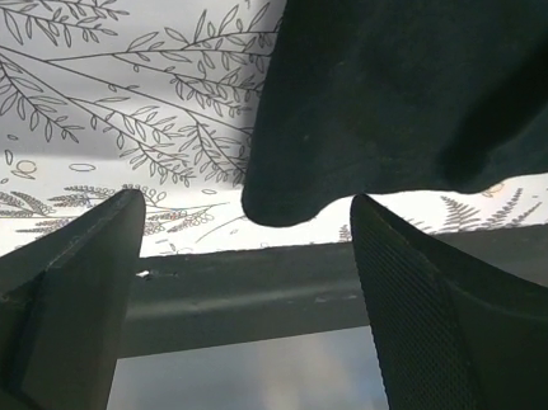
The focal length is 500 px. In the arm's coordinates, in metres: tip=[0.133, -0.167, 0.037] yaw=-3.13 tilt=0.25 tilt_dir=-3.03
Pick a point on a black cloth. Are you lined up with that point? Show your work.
Black cloth: pixel (469, 42)
Spot straight below the gripper: (225, 141)
Error right in the image ≈ 0.074 m
Error up in the image ≈ 0.031 m
Image right, in the arm's axes = (cos(yaw), sin(yaw)) = (cos(-3.13), sin(-3.13)) = (-1.000, -0.012)
Image up, in the arm's axes = (-sin(yaw), cos(yaw)) = (0.012, -1.000)
Move = error right × image right + error up × image up = 0.074 × (-1.000, -0.012) + 0.031 × (0.012, -1.000) = (-0.074, -0.032) m
Goal = tip + move = (0.133, -0.167) + (-0.074, -0.032) = (0.059, -0.199) m
Length of the move = √((-0.074)² + (-0.032)²) = 0.081 m
Lined up (within 0.02 m)? 0.081 ≥ 0.02, so no
